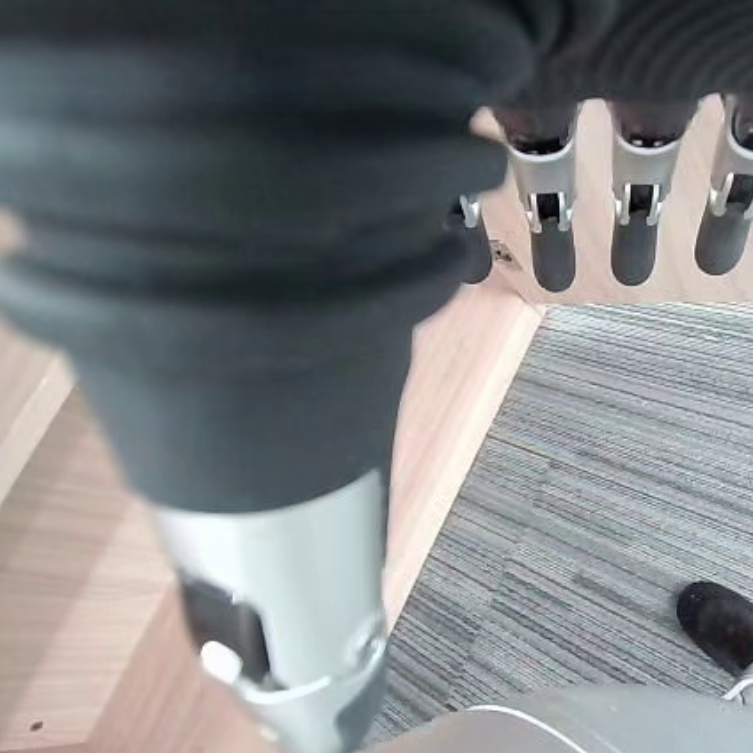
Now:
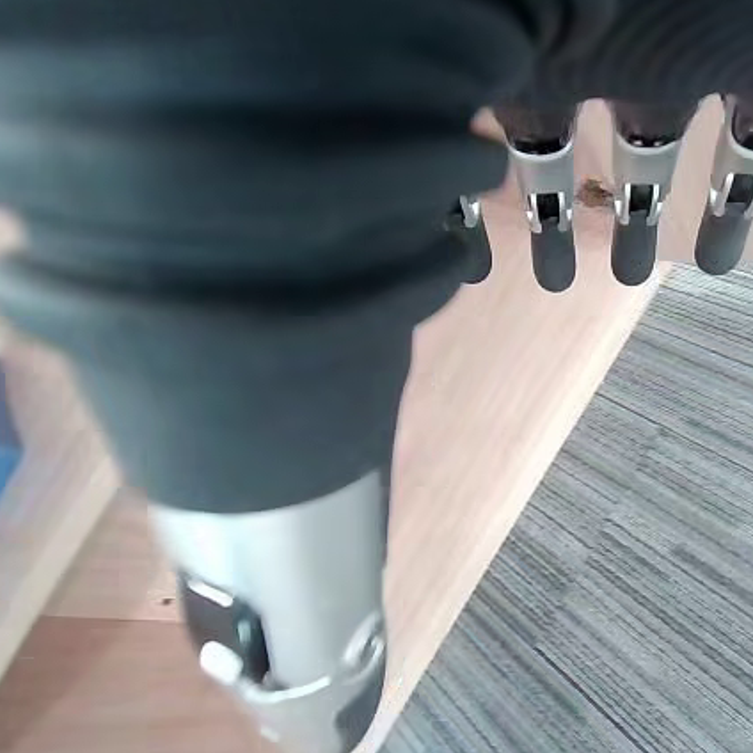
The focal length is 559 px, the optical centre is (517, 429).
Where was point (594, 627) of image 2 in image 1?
[508, 668]
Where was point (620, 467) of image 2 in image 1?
[517, 506]
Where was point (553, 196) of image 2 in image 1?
on the gripper
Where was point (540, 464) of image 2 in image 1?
[436, 515]
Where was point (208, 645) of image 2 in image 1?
on the gripper
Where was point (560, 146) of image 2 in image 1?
on the gripper
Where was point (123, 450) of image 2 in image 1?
on the gripper
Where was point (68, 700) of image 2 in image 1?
out of view
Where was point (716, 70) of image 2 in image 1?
on the gripper
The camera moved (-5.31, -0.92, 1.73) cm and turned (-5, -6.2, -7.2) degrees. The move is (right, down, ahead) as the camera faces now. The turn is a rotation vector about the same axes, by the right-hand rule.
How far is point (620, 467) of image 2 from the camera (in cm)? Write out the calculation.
Match in image 1: (517, 506)
Lens distortion: small
Without the rotation = (517, 506) rotated by (5, 6.2, 7.2) degrees = (571, 460)
Shift in x = 571 - 620 = -49 px
Pixels from centre = 571 - 517 = 54 px
Depth = (focal length × move right - pixels from centre × move ahead) / shift = (559 × (-5.31) - 54 × 1.73) / (-49) = (-2968.29 - 93.42) / (-49) = -3061.71 / (-49) = 62.5 cm
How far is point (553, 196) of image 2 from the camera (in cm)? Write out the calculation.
Match in image 1: it moves with the camera, so can't triangulate
Depth ≈ 15.3 cm
